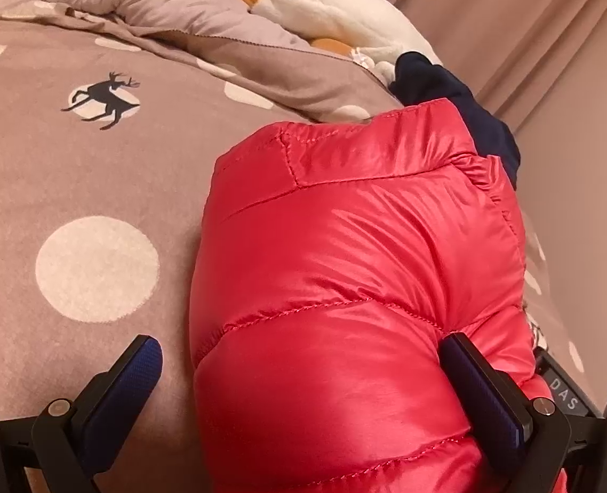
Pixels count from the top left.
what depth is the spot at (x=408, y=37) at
~0.556 m

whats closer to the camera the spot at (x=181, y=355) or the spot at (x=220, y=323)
the spot at (x=220, y=323)

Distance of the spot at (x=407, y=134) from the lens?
~0.129 m

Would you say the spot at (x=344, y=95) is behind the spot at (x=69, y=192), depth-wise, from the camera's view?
yes

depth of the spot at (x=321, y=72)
~0.378 m

